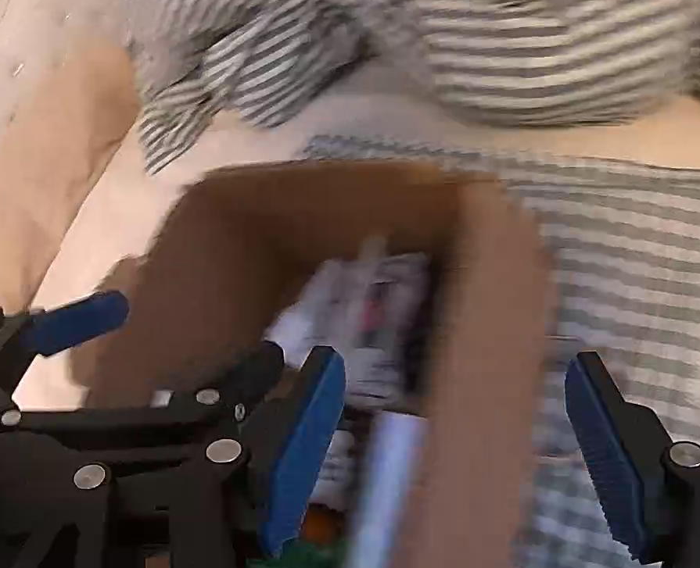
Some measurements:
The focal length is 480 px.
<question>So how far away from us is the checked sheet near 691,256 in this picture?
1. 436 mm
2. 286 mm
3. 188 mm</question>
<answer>2</answer>
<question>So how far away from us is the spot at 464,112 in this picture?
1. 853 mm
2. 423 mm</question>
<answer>2</answer>
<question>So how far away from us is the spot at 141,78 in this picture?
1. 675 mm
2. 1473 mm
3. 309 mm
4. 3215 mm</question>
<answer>1</answer>
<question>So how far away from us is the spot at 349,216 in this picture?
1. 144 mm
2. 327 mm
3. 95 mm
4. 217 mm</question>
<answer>2</answer>
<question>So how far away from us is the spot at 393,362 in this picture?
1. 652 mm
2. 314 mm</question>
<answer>2</answer>
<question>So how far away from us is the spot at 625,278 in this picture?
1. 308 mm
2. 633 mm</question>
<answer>1</answer>
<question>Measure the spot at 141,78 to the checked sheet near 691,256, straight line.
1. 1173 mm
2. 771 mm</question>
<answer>2</answer>
